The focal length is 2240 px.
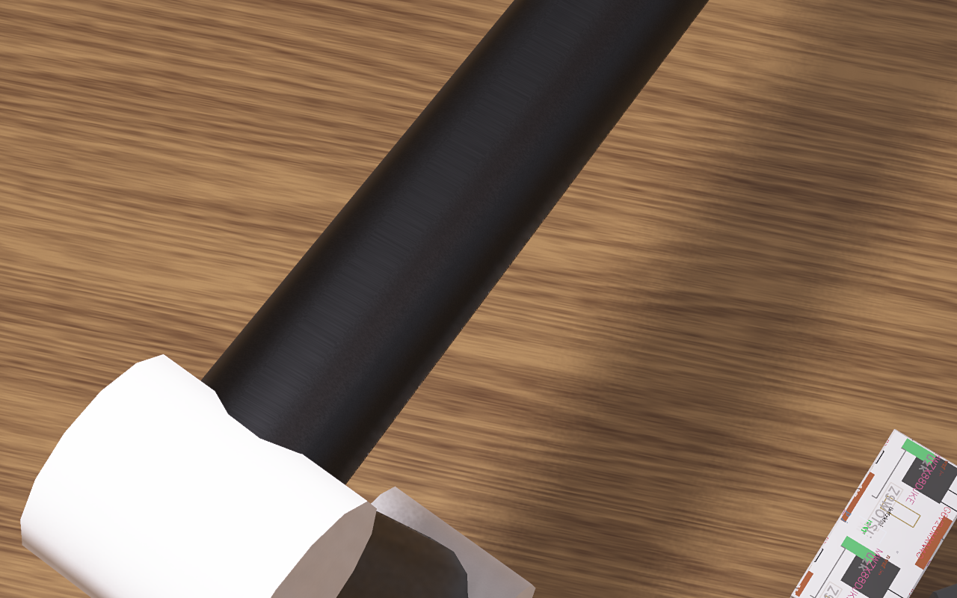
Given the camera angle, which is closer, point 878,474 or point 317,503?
point 317,503

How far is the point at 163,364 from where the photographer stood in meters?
0.602

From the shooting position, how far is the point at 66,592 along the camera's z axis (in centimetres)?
109.9

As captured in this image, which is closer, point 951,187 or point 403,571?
point 403,571

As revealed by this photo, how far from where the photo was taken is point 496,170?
65.2 cm

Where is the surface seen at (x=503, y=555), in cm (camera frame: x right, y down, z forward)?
(1.2, 12.7, 110.9)

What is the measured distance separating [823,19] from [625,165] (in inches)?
5.70

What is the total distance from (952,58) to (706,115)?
0.141 meters

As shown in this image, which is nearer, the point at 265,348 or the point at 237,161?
the point at 265,348

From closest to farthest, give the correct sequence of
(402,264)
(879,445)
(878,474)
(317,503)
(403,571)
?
1. (317,503)
2. (402,264)
3. (403,571)
4. (878,474)
5. (879,445)

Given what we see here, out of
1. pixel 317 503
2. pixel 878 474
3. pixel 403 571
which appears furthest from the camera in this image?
pixel 878 474

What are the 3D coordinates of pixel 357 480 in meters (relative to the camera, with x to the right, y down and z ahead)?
(-0.061, 0.091, 1.124)

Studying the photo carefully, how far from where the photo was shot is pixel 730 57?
122.7cm

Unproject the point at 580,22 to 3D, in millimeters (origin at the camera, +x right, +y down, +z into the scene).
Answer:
(31, -85, 684)

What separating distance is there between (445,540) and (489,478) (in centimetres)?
22.3

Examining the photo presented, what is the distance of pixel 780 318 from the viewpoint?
116.3 cm

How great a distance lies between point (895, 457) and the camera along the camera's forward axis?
36.90 inches

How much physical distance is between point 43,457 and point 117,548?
0.567 m

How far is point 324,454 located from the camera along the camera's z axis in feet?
1.974

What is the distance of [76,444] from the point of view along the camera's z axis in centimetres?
57.8

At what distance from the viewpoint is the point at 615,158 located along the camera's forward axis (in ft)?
3.938

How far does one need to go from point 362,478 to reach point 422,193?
1.639ft

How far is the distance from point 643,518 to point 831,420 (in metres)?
0.111
